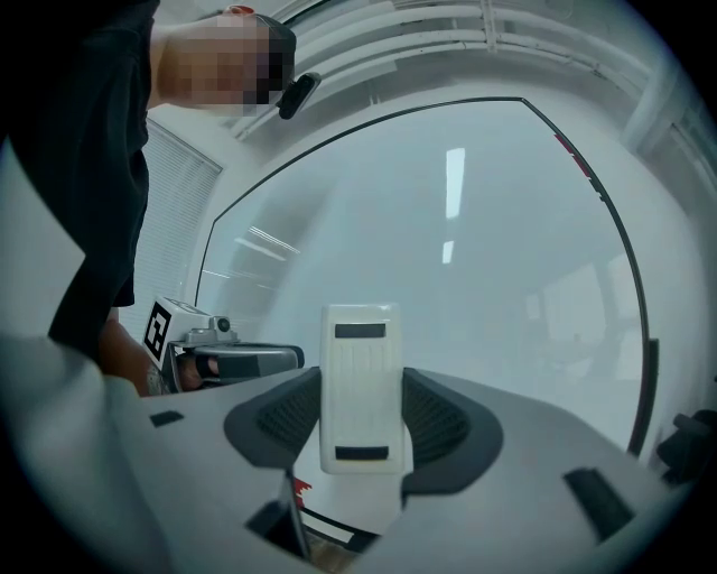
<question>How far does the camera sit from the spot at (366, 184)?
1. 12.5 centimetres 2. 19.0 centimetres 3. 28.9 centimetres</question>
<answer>3</answer>
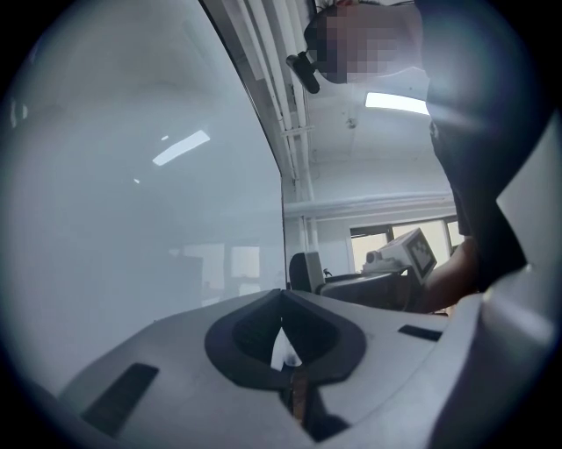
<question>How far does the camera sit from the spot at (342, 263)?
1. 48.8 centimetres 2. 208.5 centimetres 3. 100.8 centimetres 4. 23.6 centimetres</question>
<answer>2</answer>
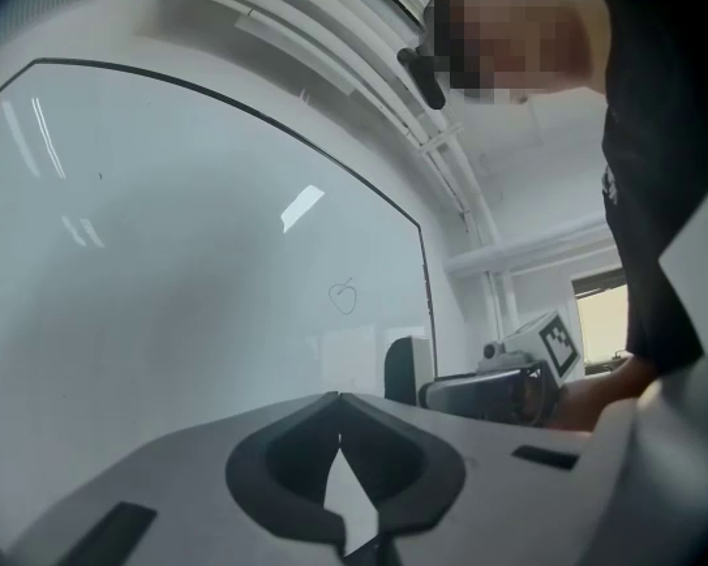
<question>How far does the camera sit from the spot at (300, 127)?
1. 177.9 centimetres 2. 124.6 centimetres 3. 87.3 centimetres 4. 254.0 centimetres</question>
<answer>3</answer>
